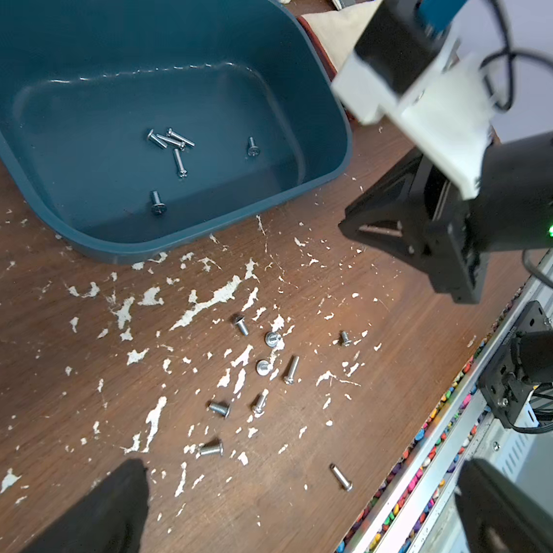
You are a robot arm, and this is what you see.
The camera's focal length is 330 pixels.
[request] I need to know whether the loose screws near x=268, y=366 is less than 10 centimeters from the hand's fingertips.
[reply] No
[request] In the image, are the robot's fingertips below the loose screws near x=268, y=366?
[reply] Yes
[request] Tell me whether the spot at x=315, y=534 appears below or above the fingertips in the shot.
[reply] Below
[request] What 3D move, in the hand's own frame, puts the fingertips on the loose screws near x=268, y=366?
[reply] Left by 2.5 centimeters, then down by 8.9 centimeters, then forward by 15.5 centimeters
